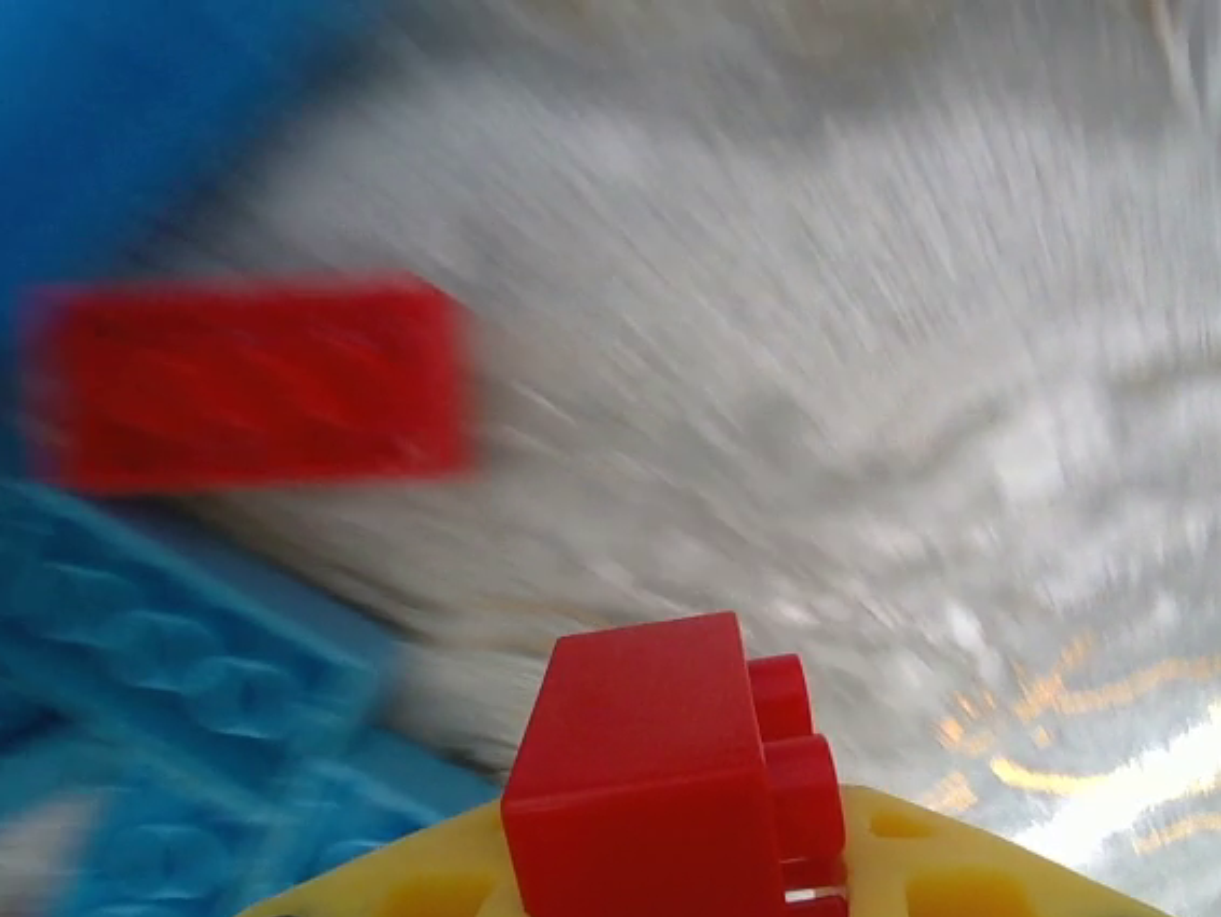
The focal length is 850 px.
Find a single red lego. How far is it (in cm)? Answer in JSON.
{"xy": [650, 844], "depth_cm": 5.5}
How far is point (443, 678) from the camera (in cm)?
16.0
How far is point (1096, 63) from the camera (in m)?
0.146
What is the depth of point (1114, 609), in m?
0.152
